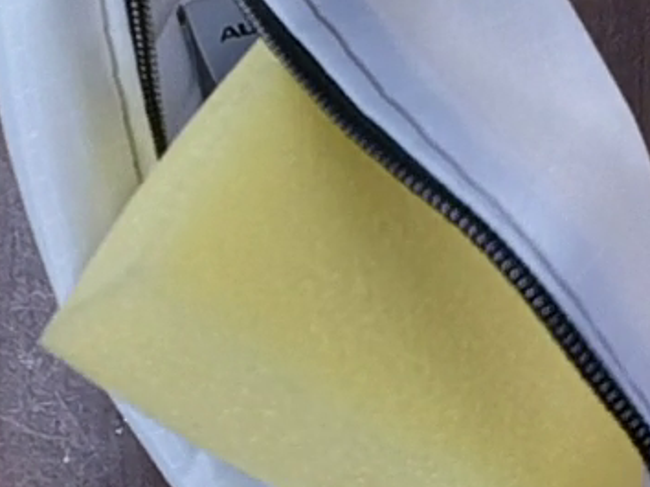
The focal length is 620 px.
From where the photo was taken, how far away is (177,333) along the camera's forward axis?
0.073 meters

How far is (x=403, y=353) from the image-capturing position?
7.8 cm

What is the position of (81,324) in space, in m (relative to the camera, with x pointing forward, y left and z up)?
(0.073, 0.030, -0.010)

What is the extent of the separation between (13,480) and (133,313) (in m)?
0.125

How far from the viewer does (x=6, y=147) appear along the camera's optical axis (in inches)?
6.46

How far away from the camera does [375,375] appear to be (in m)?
0.076

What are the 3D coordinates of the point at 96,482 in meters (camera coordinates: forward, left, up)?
(0.158, 0.065, -0.065)

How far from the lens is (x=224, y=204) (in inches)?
2.92

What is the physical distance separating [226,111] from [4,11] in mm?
36

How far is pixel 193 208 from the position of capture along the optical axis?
0.073m

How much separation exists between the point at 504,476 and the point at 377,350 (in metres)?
0.026

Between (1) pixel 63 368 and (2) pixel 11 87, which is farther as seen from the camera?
(1) pixel 63 368

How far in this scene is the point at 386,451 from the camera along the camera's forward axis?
7.7 centimetres

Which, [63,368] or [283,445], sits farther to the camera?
[63,368]

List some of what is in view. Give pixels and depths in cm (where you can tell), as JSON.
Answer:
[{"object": "open white zip pouch", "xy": [504, 87]}, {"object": "hair clipper", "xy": [223, 30]}, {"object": "yellow sponge", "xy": [353, 377], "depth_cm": 7.6}]

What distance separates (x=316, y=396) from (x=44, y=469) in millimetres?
123

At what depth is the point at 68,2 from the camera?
7.5cm
